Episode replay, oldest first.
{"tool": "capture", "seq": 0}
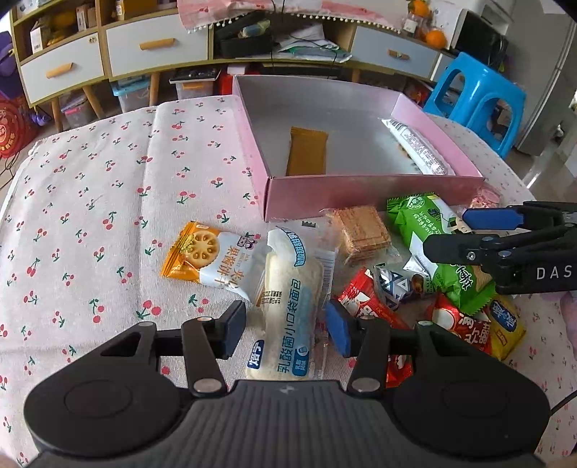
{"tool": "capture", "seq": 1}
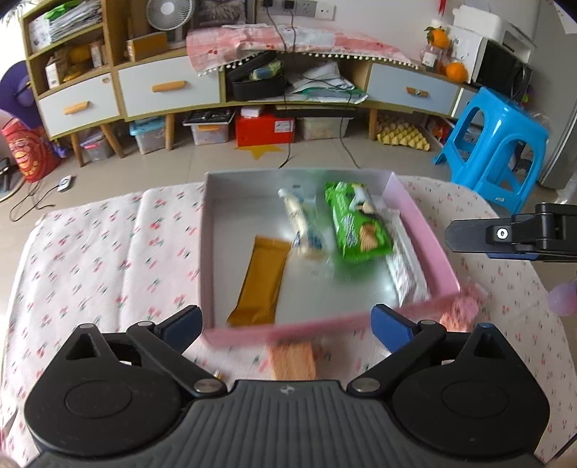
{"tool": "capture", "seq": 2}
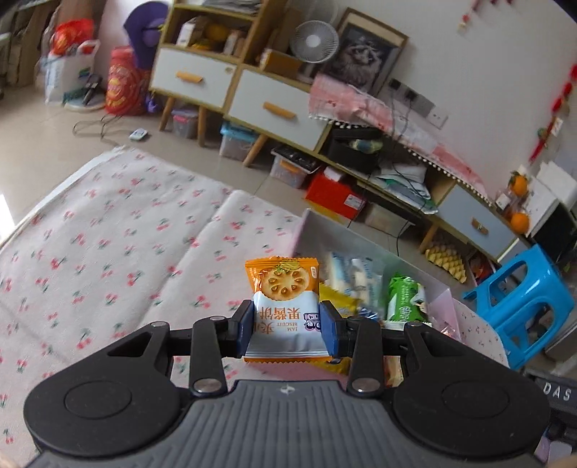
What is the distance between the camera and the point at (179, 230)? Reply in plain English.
The camera sees the point at (179, 230) at a depth of 28.6 cm.
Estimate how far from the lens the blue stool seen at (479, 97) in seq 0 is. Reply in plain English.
The distance between the camera and the blue stool seen at (479, 97) in seq 0 comes out to 67.2 cm.
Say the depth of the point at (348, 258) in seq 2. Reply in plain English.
The estimated depth of the point at (348, 258) in seq 2 from the camera is 33.2 cm.
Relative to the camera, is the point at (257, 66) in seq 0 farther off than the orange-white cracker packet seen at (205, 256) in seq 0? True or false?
true
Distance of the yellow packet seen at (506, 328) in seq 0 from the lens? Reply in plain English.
The yellow packet seen at (506, 328) in seq 0 has a depth from the camera of 15.1 cm.
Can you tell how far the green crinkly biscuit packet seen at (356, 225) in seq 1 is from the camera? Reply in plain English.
The green crinkly biscuit packet seen at (356, 225) in seq 1 lies at roughly 27.2 cm from the camera.
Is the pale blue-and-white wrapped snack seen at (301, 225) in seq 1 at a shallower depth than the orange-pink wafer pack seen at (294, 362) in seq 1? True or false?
false
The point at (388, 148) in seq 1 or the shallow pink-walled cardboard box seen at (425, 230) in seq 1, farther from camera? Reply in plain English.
Comparing how far the point at (388, 148) in seq 1 and the shallow pink-walled cardboard box seen at (425, 230) in seq 1 are from the camera, the farther is the point at (388, 148) in seq 1.
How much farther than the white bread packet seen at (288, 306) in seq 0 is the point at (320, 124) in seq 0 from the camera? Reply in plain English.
The camera's distance to the point at (320, 124) in seq 0 is greater than its distance to the white bread packet seen at (288, 306) in seq 0 by 16.2 cm.
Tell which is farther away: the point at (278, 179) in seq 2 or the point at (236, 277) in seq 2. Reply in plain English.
Out of the point at (278, 179) in seq 2 and the point at (236, 277) in seq 2, the one further from the camera is the point at (278, 179) in seq 2.
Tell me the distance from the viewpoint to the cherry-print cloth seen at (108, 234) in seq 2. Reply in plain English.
Relative to the camera, the cherry-print cloth seen at (108, 234) in seq 2 sits at a depth of 24.1 cm.
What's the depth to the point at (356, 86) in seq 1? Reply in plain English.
The picture puts the point at (356, 86) in seq 1 at a depth of 91.2 cm.
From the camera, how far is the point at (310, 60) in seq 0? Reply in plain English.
The picture puts the point at (310, 60) in seq 0 at a depth of 81.7 cm.
